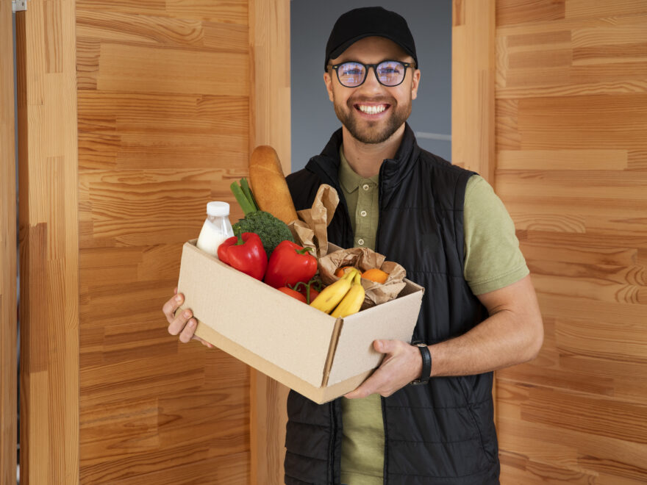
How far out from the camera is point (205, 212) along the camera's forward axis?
1943 millimetres

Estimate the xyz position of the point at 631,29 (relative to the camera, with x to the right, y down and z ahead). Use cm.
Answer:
(92, -64, 194)

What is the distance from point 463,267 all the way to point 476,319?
136 mm

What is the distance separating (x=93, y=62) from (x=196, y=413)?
41.2 inches

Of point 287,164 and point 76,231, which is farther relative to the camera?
point 287,164

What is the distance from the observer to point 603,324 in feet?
6.66

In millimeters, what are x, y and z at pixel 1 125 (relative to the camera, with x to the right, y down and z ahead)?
(-788, -287, 1588)

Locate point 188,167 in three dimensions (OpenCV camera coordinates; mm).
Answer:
(-397, -220, 1907)

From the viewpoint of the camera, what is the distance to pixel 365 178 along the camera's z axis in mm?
1542

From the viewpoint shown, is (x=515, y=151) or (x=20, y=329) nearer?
(x=20, y=329)

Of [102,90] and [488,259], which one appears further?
[102,90]

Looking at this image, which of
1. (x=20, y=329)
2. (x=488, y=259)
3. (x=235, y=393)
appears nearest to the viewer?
(x=488, y=259)

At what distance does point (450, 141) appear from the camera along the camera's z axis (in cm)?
252

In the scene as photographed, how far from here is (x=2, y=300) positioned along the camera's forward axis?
161 centimetres

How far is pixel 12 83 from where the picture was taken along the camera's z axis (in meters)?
1.62

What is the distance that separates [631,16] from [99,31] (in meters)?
1.54

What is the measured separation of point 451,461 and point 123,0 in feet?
4.72

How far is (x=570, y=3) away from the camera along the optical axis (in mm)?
2018

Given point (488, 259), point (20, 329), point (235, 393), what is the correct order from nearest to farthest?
point (488, 259) → point (20, 329) → point (235, 393)

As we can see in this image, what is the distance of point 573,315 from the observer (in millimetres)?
2076

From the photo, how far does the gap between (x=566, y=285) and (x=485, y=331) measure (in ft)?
2.84

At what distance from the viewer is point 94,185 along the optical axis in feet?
5.75

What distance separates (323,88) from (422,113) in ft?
1.40
